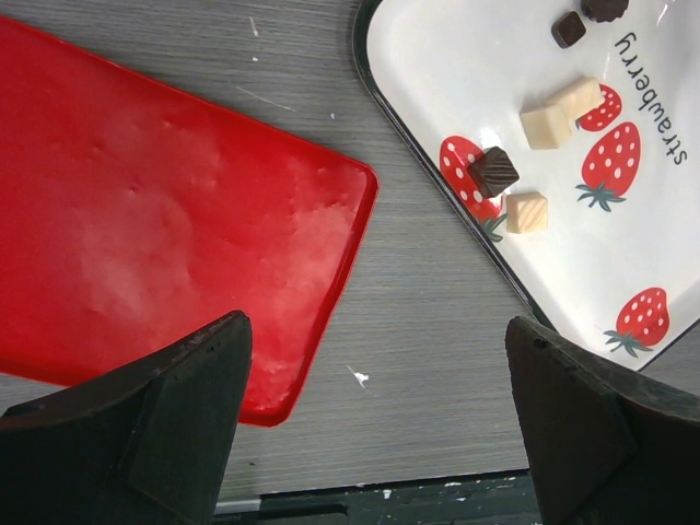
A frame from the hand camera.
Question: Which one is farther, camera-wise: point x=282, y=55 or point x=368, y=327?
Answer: point x=368, y=327

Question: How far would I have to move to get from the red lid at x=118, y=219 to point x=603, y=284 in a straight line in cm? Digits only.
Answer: 35.3

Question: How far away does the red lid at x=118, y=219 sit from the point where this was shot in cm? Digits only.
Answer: 30.2

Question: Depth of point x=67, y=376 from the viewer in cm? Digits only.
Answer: 32.3

